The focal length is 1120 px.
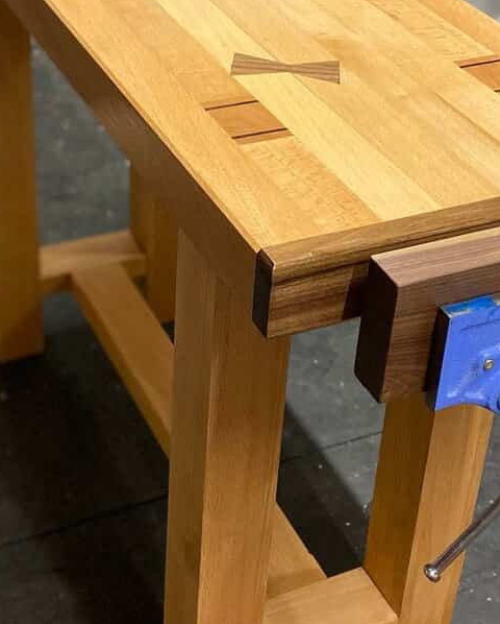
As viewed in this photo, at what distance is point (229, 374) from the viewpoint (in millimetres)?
1031

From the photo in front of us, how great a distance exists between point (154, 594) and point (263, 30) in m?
0.83

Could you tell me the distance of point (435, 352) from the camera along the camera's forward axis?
0.89 m

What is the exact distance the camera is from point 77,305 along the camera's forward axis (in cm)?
215

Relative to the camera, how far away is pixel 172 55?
1076mm

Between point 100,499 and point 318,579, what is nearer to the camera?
point 318,579

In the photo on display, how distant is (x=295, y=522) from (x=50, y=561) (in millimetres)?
362

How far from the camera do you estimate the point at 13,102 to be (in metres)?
1.72

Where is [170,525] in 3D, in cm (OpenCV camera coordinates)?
(-9, 23, 124)

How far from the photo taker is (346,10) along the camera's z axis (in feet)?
3.94

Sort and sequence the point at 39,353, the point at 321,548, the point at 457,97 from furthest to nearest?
the point at 39,353 > the point at 321,548 > the point at 457,97

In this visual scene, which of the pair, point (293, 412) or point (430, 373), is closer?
point (430, 373)

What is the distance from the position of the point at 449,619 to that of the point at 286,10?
774 millimetres

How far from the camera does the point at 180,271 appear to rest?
3.44 ft

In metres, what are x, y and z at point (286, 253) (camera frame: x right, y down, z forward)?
(0.03, -0.04, 0.82)

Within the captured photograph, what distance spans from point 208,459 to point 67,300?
1148 millimetres

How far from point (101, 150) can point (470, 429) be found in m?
1.58

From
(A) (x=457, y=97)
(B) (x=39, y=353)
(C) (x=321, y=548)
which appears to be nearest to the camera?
(A) (x=457, y=97)

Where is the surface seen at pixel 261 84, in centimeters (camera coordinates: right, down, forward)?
(1, -21, 104)

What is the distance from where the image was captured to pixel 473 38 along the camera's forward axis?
3.84 feet

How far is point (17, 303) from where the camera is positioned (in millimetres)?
1918

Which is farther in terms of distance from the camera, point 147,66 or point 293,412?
point 293,412

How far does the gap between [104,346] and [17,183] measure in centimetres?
30
